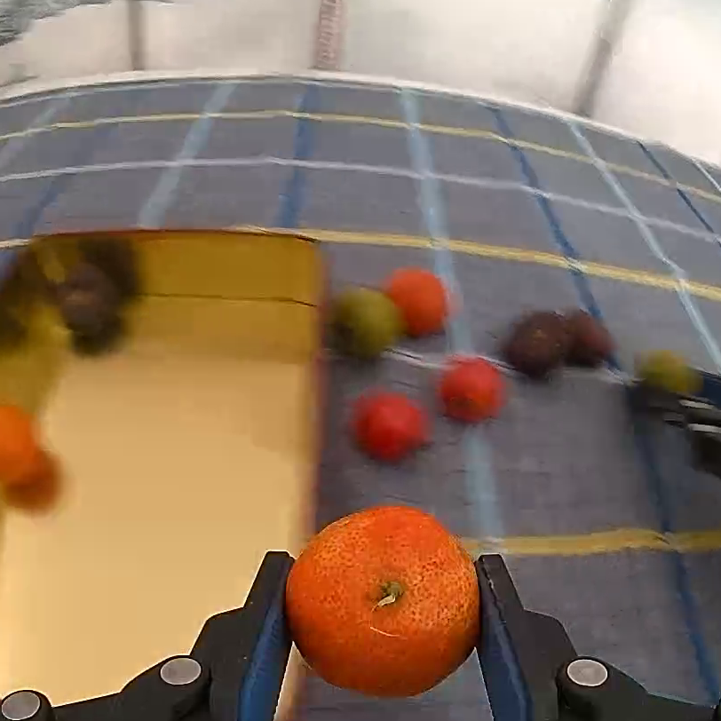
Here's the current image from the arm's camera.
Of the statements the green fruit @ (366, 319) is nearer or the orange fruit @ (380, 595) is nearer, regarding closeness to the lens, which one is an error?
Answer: the green fruit is nearer
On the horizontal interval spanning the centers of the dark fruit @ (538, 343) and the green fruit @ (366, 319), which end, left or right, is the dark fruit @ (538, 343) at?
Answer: right
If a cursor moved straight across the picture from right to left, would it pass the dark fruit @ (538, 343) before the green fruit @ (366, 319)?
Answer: yes
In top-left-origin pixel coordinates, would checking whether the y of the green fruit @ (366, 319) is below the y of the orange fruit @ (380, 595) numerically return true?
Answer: yes
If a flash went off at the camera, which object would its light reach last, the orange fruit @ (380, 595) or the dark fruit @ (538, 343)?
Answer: the dark fruit
